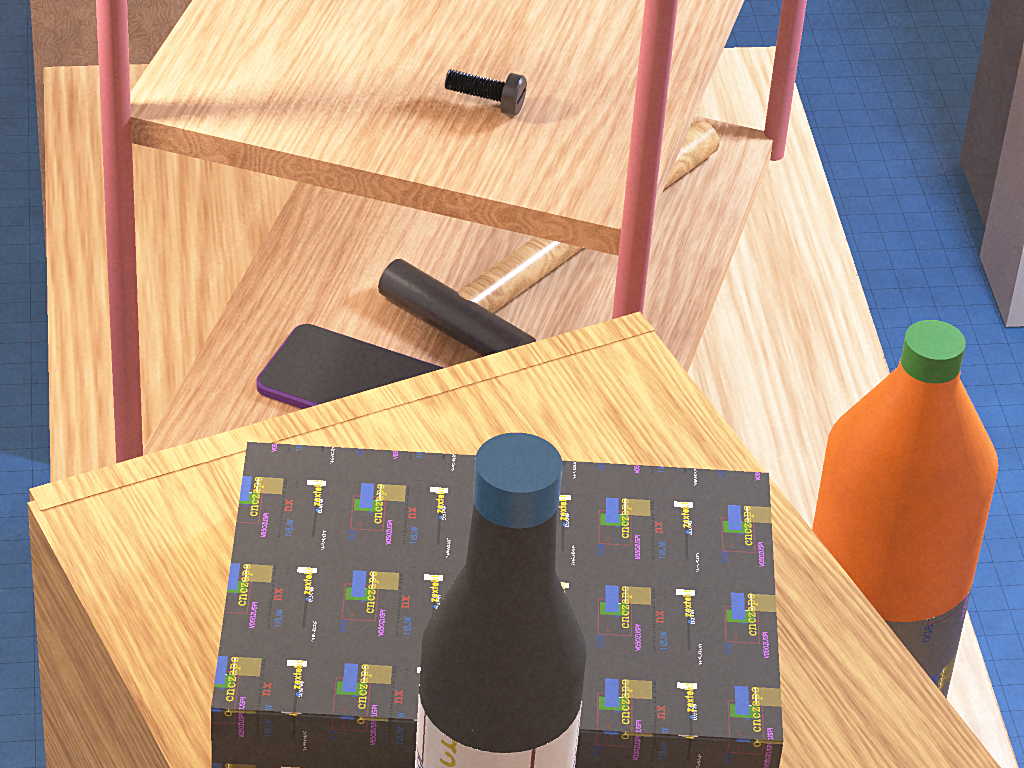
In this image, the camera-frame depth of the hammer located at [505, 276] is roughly 6.3 ft.
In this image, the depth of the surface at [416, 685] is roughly 4.0 ft.
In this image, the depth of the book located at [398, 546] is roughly 4.2 ft.
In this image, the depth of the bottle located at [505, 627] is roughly 3.5 ft.
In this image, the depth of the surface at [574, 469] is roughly 4.3 ft.
